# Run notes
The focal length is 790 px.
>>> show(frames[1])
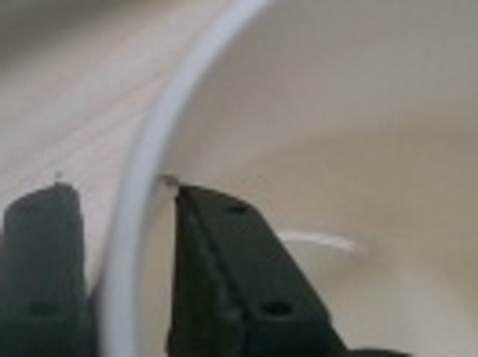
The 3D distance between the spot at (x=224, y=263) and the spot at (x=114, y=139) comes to 8cm.
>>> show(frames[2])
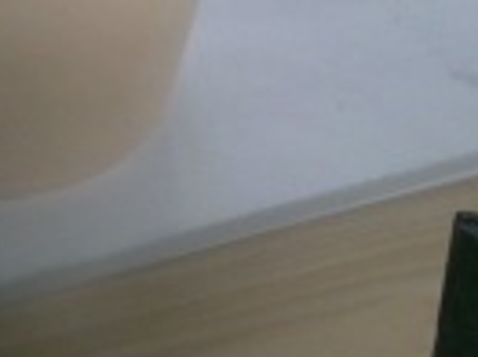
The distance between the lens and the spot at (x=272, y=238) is 21cm.
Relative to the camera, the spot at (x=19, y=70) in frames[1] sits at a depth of 17cm.
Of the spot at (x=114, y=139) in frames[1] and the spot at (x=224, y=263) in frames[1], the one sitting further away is the spot at (x=114, y=139) in frames[1].
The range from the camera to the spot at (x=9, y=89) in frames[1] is 16cm.
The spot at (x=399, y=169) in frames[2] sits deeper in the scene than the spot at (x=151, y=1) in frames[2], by 7cm.
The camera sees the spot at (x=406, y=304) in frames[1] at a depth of 18cm.
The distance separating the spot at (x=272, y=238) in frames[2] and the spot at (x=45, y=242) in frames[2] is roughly 6cm.
